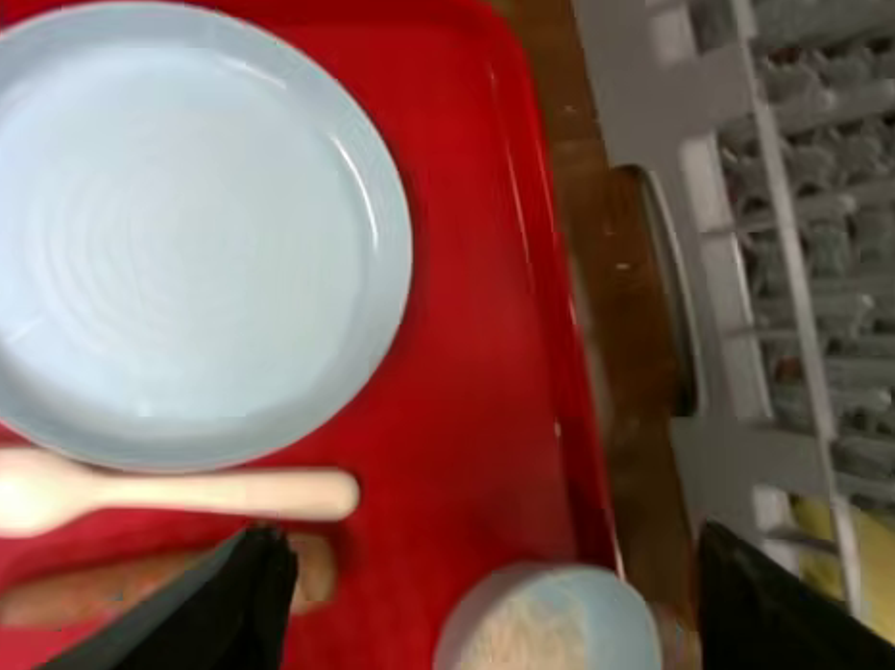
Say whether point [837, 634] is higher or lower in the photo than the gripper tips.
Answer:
Lower
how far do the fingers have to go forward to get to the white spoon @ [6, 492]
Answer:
About 107 mm
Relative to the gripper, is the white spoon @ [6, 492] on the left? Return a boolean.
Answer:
True
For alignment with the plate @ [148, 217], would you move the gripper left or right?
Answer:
Left
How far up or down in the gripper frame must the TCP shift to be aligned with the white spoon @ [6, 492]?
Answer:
80 mm down
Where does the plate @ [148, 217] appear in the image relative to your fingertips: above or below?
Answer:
Above
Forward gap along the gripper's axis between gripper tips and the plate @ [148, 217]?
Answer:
About 175 mm
